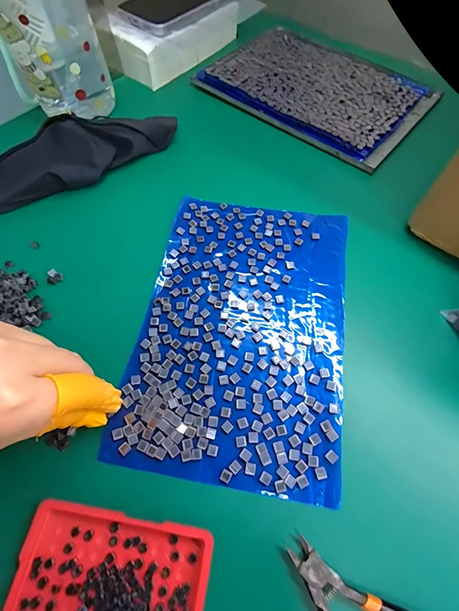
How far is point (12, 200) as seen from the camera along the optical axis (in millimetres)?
283

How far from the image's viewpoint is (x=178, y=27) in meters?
0.362

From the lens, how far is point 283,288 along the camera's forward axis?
250mm

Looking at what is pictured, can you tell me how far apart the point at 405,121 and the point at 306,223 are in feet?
0.650

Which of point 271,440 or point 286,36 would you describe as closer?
point 271,440

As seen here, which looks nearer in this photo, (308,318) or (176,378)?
(176,378)

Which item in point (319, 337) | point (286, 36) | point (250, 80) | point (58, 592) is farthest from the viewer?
point (286, 36)

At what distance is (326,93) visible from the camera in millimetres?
362

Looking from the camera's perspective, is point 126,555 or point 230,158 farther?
point 230,158

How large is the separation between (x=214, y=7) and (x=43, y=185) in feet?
1.037

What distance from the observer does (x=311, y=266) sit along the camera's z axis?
260 mm

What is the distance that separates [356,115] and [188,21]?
22.9 cm

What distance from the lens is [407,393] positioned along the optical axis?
28.8 centimetres

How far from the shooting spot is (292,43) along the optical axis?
16.08 inches

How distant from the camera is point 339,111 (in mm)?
345

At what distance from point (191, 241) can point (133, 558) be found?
8.69 inches

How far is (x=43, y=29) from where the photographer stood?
0.953 ft

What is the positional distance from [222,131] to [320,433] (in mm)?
369

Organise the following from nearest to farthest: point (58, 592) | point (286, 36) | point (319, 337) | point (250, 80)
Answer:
point (58, 592) → point (319, 337) → point (250, 80) → point (286, 36)

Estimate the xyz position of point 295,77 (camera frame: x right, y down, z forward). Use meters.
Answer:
(0.080, -0.276, 0.376)

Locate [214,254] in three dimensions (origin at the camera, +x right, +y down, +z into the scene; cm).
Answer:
(-1.3, -4.4, 26.5)

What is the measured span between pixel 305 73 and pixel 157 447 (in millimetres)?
438

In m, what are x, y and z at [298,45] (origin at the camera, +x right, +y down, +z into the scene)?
(0.091, -0.343, 0.408)
